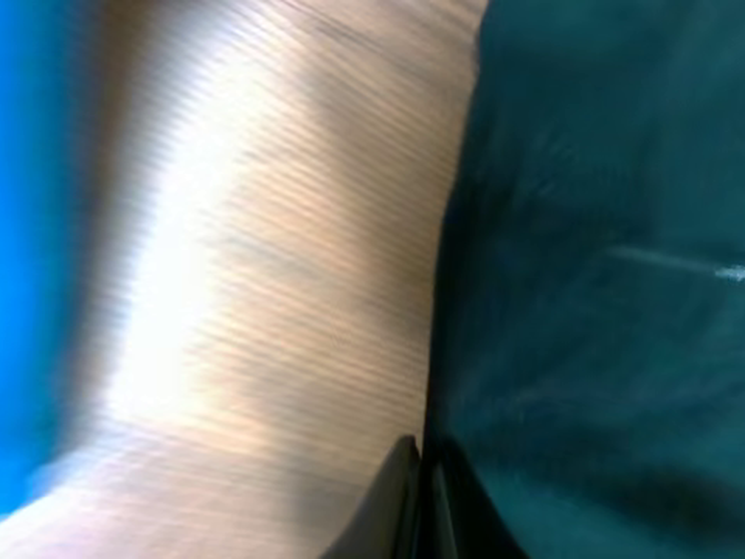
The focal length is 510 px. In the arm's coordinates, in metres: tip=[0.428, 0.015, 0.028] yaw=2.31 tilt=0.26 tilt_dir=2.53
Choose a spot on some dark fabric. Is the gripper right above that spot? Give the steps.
Dark fabric: pixel (680, 365)
Spot straight below the gripper: (388, 350)
Gap right in the picture ~ 0.086 m
Gap up in the picture ~ -0.012 m
Picture right, in the arm's axes = (cos(yaw), sin(yaw)) = (cos(2.31), sin(2.31)) = (-0.674, 0.739)
Picture up, in the arm's axes = (-sin(yaw), cos(yaw)) = (-0.739, -0.674)
Move = gap right * picture right + gap up * picture up = 0.086 * (-0.674, 0.739) + (-0.012) * (-0.739, -0.674) = (-0.049, 0.072) m
Goal = tip + move = (0.428, 0.015) + (-0.049, 0.072) = (0.379, 0.087) m
Distance to move = sqrt((-0.049)**2 + 0.072**2) = 0.087 m
Lined up (within 0.02 m)? 0.087 >= 0.02, so no
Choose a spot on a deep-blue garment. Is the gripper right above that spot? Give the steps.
Deep-blue garment: pixel (0, 48)
Spot straight below the gripper: (388, 350)
Gap right in the picture ~ -0.056 m
Gap up in the picture ~ 0.070 m
Picture right, in the arm's axes = (cos(yaw), sin(yaw)) = (cos(2.31), sin(2.31)) = (-0.674, 0.739)
Picture up, in the arm's axes = (-sin(yaw), cos(yaw)) = (-0.739, -0.674)
Move = gap right * picture right + gap up * picture up = -0.056 * (-0.674, 0.739) + 0.070 * (-0.739, -0.674) = (-0.014, -0.089) m
Goal = tip + move = (0.428, 0.015) + (-0.014, -0.089) = (0.414, -0.074) m
Distance to move = sqrt((-0.014)**2 + (-0.089)**2) = 0.090 m
Lined up (within 0.02 m)? 0.090 >= 0.02, so no
